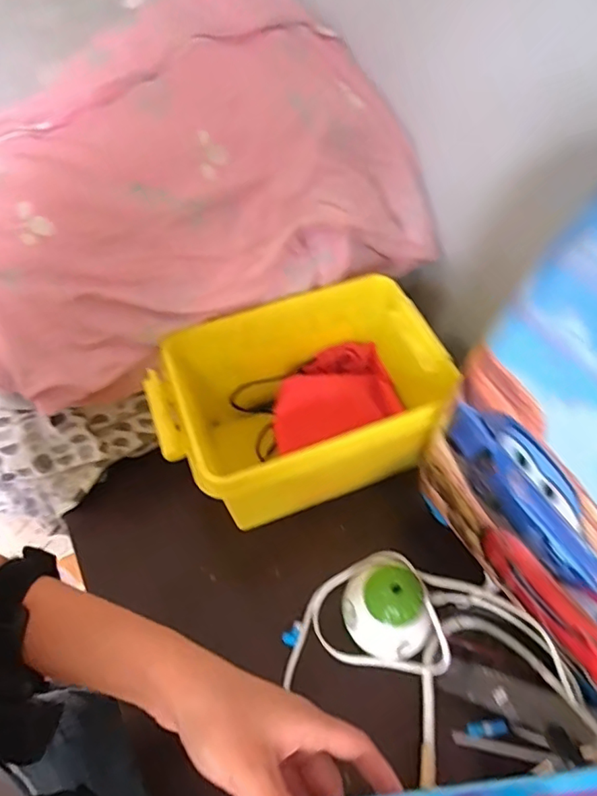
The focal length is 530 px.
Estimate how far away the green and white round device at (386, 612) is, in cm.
51.2
